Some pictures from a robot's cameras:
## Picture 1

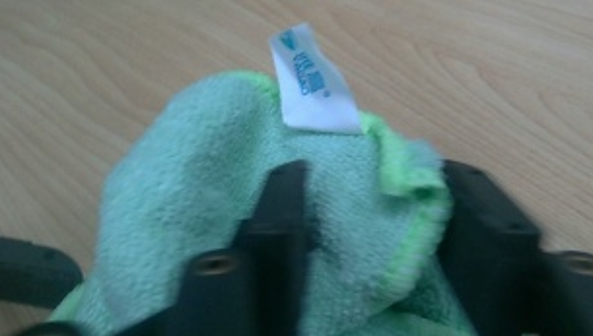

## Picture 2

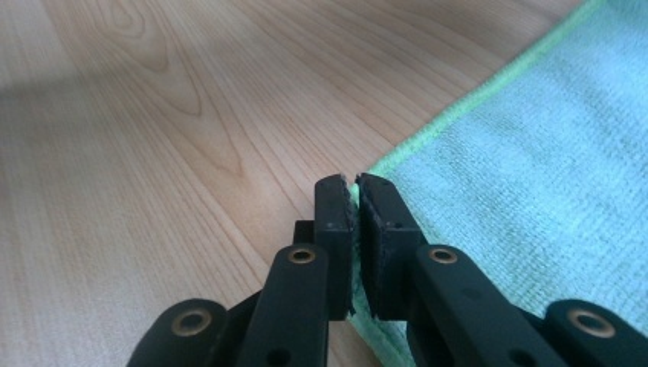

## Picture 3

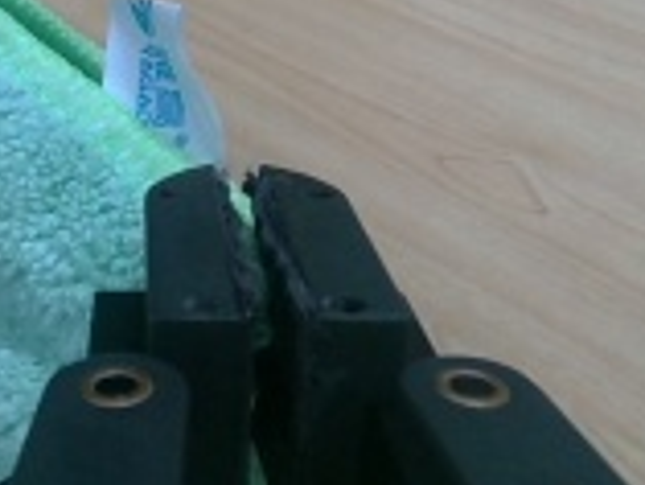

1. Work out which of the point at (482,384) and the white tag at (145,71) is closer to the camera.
The point at (482,384), I think.
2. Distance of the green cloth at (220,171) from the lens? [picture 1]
Somewhere near 0.118 meters.
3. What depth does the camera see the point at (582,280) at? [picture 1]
The depth is 0.060 meters.
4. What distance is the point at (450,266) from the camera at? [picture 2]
I'd say 0.064 meters.
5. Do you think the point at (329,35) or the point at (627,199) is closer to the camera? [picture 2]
The point at (627,199) is in front.
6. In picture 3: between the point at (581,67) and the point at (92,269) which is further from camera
The point at (581,67) is further away.
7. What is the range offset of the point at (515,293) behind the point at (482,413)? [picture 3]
Roughly 0.154 meters.
